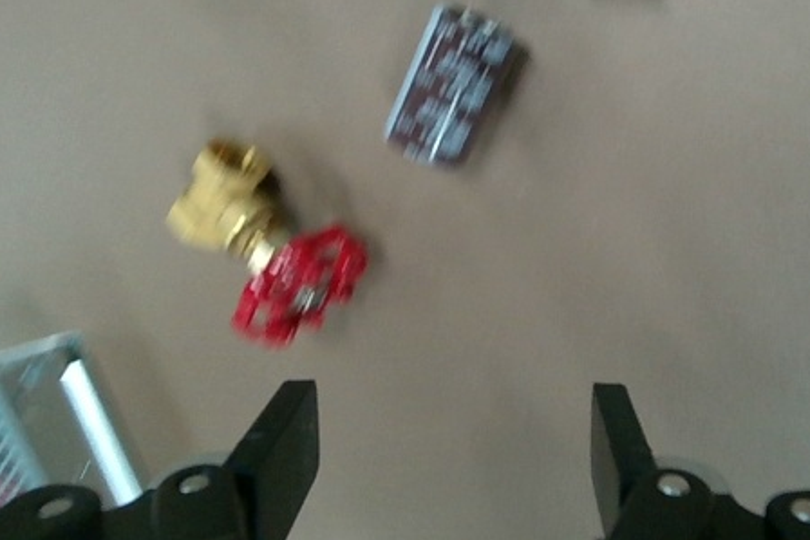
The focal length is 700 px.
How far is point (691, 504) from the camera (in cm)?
10.8
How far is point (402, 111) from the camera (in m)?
0.228
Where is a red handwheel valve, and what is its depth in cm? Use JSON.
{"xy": [311, 275], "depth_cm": 22.9}
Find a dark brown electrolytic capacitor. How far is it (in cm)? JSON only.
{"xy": [467, 53], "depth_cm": 22.1}
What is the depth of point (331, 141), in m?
0.262
